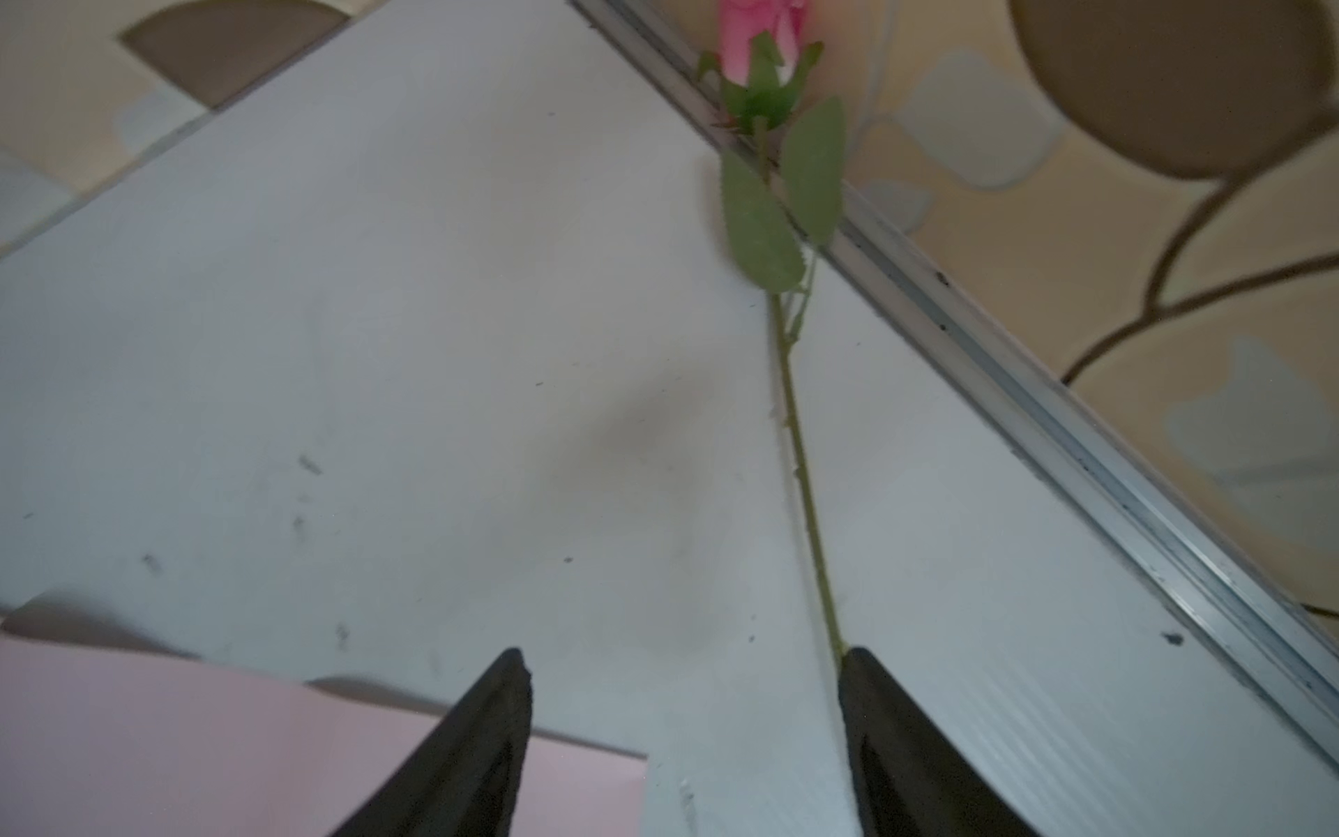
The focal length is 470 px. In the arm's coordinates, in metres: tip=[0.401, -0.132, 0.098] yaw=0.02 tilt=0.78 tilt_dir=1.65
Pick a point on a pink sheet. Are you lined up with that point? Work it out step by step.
Pink sheet: pixel (146, 745)
Spot straight below the gripper: (693, 627)
Offset right in the image ≈ -0.203 m
Offset up in the image ≈ -0.037 m
Image right, in the arm's axes = (cos(yaw), sin(yaw)) = (cos(0.02), sin(0.02)) = (1.000, 0.020)
Image up, in the arm's axes = (-sin(yaw), cos(yaw)) = (-0.020, 1.000)
Move = offset right × image right + offset up × image up = -0.203 × (1.000, 0.020) + (-0.037) × (-0.020, 1.000) = (-0.202, -0.041) m
New position = tip + move = (0.401, -0.132) + (-0.202, -0.041) = (0.199, -0.173) m
Length of the move = √((-0.202)² + (-0.041)²) = 0.206 m
Lined up (within 0.02 m)? 0.206 ≥ 0.02, so no
